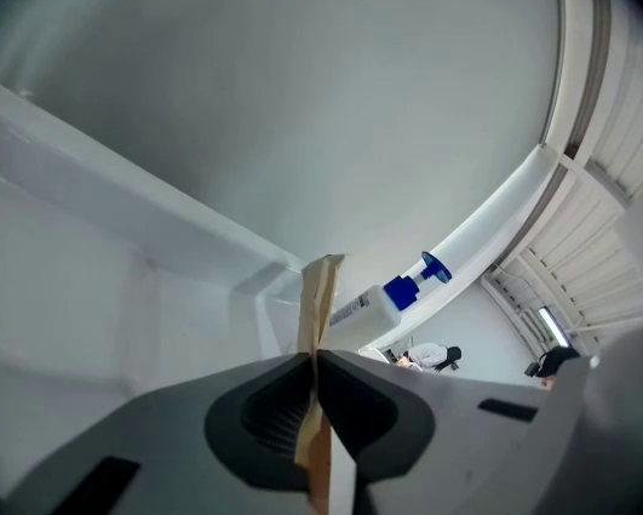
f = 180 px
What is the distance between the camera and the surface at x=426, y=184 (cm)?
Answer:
49.7
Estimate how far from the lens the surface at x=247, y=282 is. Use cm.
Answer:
19.3
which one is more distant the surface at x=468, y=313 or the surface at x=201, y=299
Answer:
surface at x=468, y=313
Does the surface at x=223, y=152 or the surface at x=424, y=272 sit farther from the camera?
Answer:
surface at x=223, y=152
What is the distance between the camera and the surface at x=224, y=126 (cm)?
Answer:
19.0
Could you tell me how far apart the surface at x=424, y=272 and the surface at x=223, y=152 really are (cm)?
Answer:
28.4
